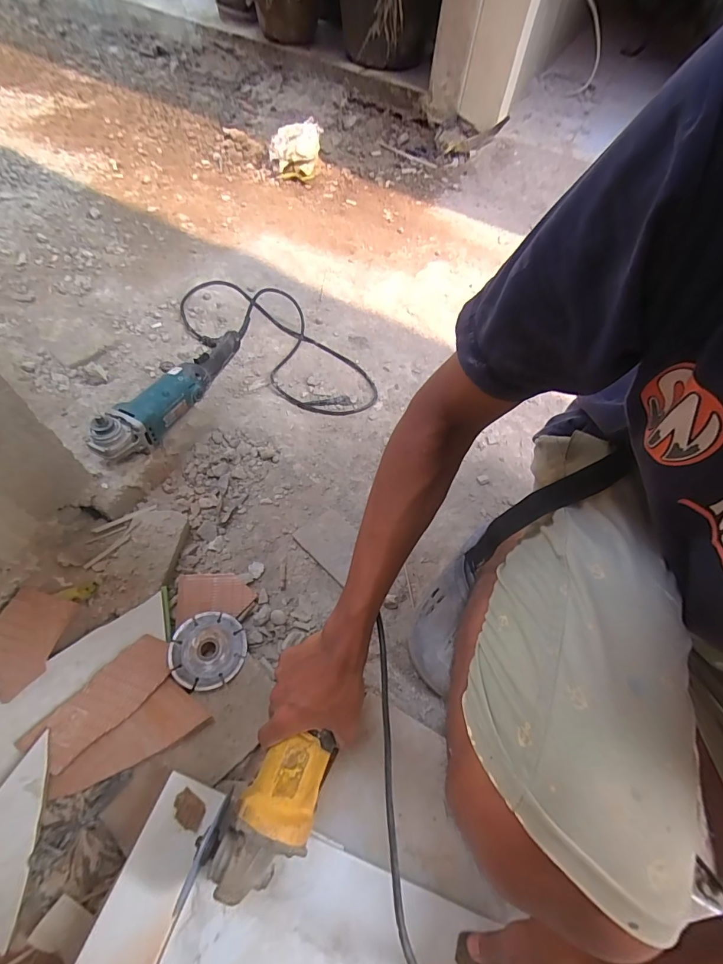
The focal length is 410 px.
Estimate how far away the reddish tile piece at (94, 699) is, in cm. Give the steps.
Endpoints: (26, 751), (156, 638)
Physical size ~ 21.3 cm
Size in the image = sqrt((156 - 26)**2 + (751 - 638)**2) = 172 px
Depth = focal length * physical size / size in the image = 410 * 21.3 / 172 = 50.8 cm
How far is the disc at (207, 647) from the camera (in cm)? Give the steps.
Endpoints: (206, 612), (206, 692)
Physical size ~ 10.8 cm
Size in the image = 692 - 612 = 80 px
Depth = focal length * physical size / size in the image = 410 * 10.8 / 80 = 55.4 cm
